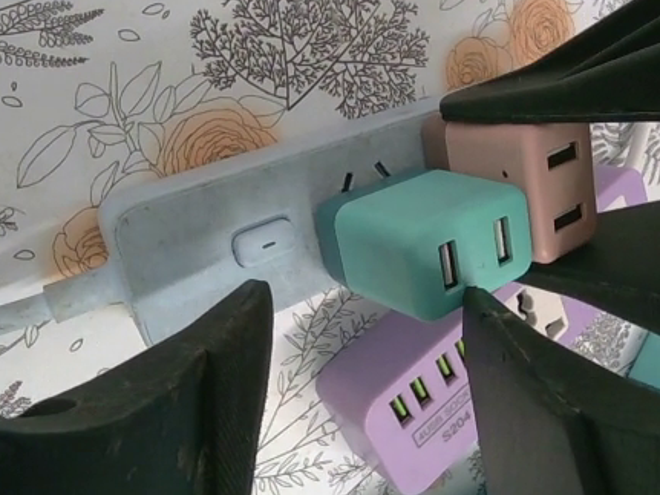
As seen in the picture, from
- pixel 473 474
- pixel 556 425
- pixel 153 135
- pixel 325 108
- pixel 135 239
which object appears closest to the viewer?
pixel 556 425

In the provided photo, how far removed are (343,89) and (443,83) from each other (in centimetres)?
4.4

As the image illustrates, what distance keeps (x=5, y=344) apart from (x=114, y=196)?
0.049 meters

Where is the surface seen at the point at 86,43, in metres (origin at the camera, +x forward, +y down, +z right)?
(0.161, -0.055, -0.065)

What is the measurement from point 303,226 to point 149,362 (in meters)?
0.083

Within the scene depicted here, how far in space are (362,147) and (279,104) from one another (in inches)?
1.31

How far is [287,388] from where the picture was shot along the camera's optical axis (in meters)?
0.216

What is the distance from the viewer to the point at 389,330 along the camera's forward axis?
8.71 inches

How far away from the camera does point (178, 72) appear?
6.86 inches

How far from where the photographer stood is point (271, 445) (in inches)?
8.58

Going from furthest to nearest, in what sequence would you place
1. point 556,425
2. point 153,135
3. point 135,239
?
point 153,135
point 135,239
point 556,425

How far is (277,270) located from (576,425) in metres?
0.114

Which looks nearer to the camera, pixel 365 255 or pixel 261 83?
pixel 365 255

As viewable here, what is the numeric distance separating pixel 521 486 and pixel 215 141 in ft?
0.431

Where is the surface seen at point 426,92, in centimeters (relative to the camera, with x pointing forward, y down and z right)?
(21.9, -5.7, 3.6)

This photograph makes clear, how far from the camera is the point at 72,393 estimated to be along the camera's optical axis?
0.275 feet

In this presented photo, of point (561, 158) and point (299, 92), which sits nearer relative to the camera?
point (561, 158)

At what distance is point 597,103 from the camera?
0.132 meters

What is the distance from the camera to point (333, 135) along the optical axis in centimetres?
18.7

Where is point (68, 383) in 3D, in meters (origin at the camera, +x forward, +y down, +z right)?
(0.178, 0.039, -0.075)

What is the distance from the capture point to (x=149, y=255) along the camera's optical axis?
15.3cm

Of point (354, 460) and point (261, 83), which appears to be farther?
point (354, 460)

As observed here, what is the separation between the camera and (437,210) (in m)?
0.145
